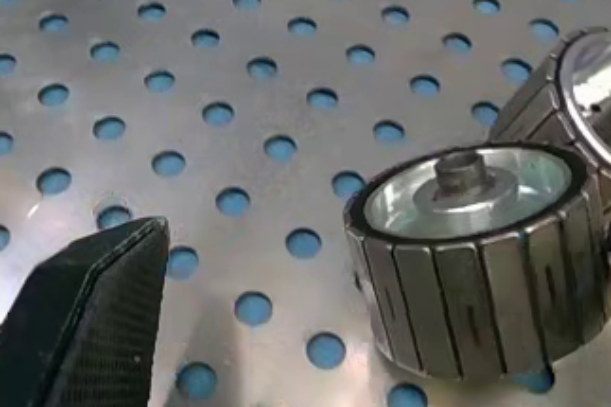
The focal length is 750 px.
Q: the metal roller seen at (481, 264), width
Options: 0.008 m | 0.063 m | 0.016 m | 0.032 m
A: 0.032 m
